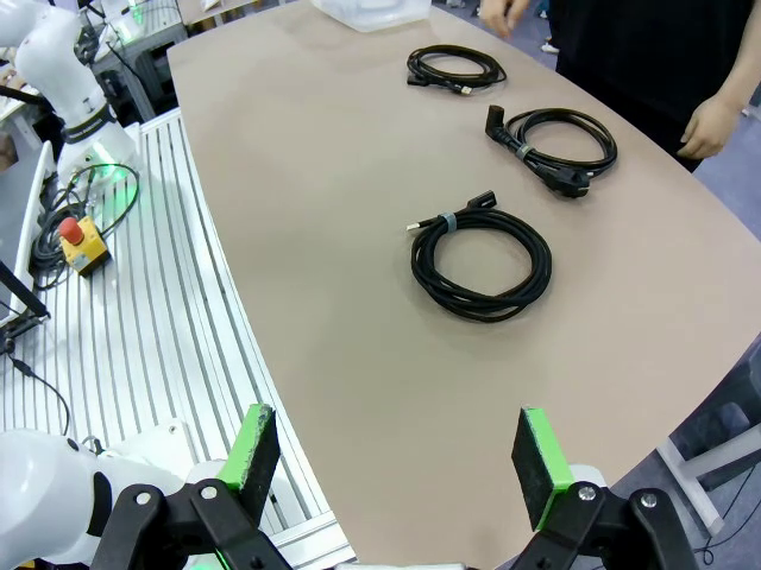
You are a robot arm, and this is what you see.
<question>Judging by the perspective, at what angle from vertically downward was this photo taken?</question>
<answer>35 deg</answer>
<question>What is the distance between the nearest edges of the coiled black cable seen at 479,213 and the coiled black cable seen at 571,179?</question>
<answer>6.2 cm</answer>
